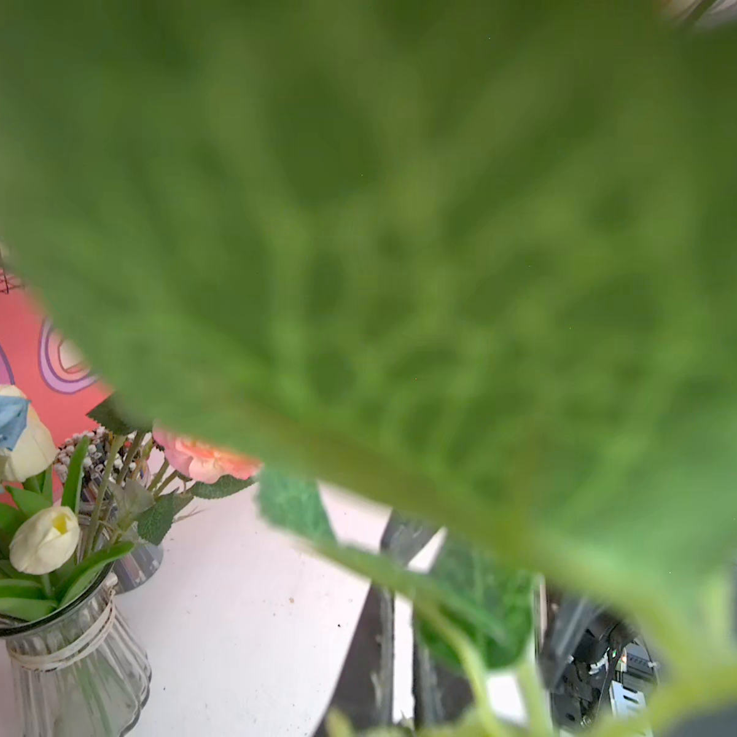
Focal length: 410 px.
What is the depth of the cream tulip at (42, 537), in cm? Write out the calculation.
Physical size ≈ 3.2 cm
Edges: (28, 519), (62, 563)
Size in the image = √((62 − 28)² + (563 − 519)²) = 56 px
Distance from the camera = focal length × physical size ÷ size in the image = 410 × 3.2 ÷ 56 = 23.4 cm
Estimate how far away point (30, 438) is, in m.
0.288
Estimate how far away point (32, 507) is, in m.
0.292
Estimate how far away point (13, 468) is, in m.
0.281
